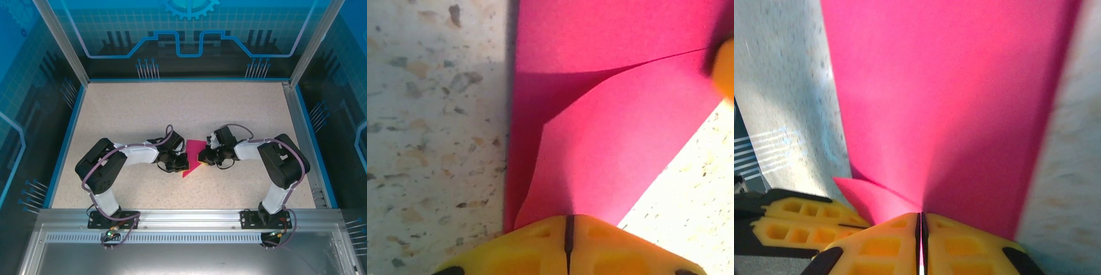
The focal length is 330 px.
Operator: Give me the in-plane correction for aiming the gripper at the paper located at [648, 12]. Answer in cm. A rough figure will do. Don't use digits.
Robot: Right two centimetres and up six centimetres.
